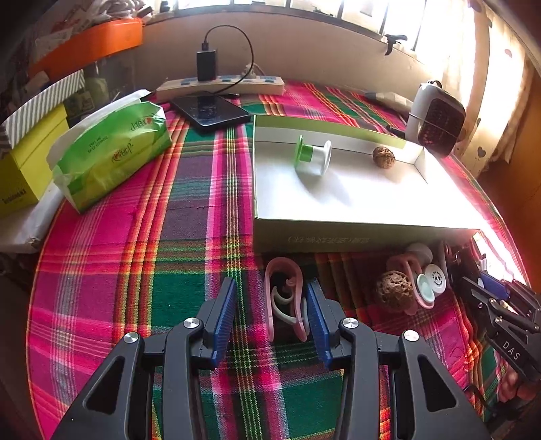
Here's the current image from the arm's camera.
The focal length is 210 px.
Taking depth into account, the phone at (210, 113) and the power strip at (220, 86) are 5.1 inches apart.
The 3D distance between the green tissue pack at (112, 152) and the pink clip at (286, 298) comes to 8.0 inches.
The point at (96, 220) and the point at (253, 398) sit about 7.5 inches from each other.
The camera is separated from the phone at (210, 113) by 9.8 inches.
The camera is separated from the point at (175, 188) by 6.8 inches.
